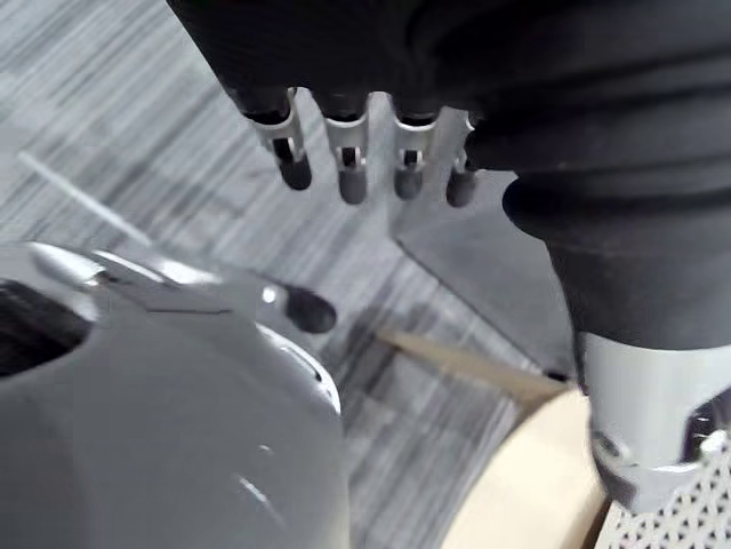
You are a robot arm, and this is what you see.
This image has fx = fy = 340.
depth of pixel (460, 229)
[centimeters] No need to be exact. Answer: 52 cm
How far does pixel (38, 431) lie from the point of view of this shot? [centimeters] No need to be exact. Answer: 12 cm
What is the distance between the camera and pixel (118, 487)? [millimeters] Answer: 121 mm
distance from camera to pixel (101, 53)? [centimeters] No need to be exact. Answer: 49 cm
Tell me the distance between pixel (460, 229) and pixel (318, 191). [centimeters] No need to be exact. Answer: 26 cm
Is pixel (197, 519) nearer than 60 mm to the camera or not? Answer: no
